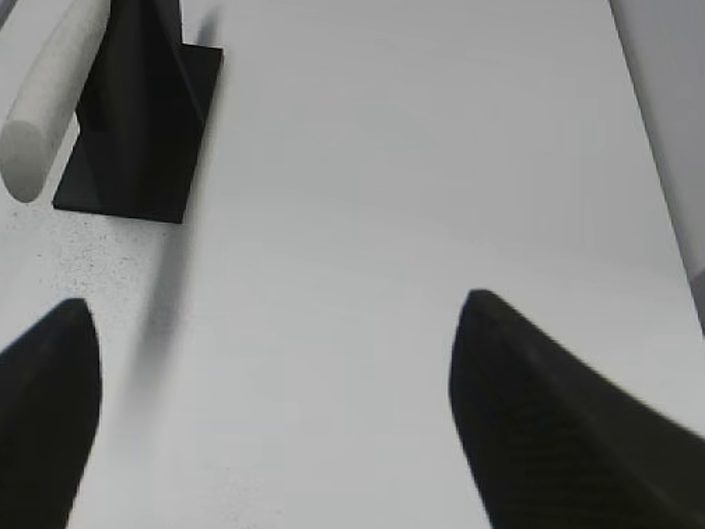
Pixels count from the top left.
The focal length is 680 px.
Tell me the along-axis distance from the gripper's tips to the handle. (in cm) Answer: 17
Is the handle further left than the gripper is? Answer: Yes
